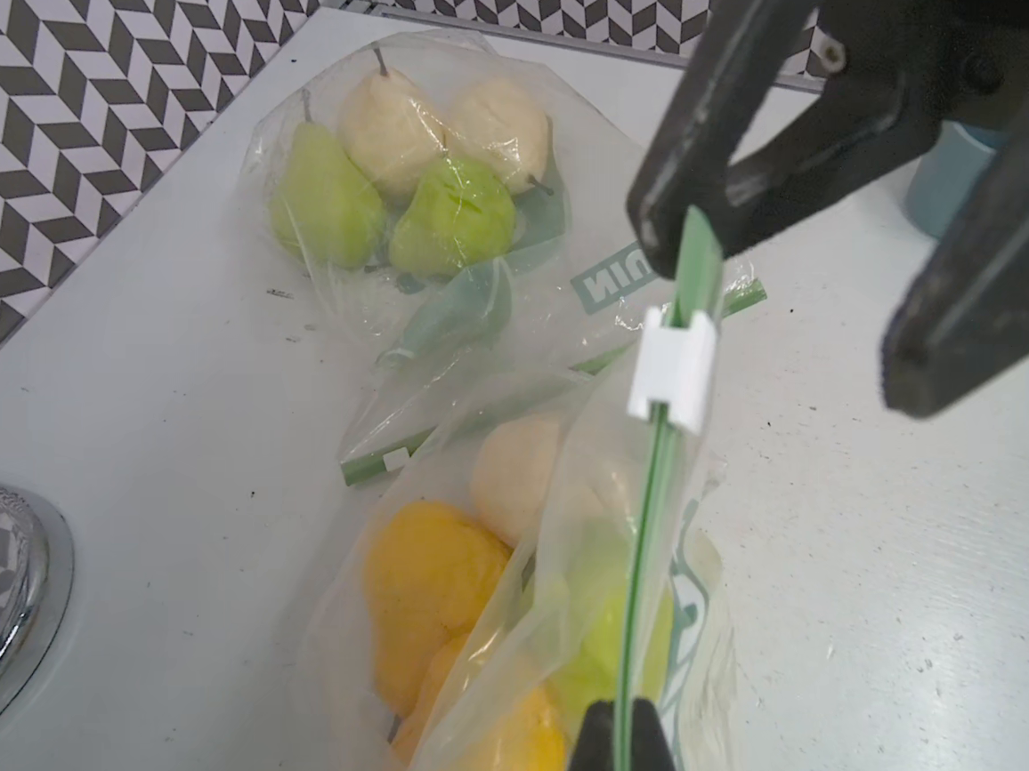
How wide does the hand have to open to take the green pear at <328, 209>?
I'd put it at 69 millimeters.
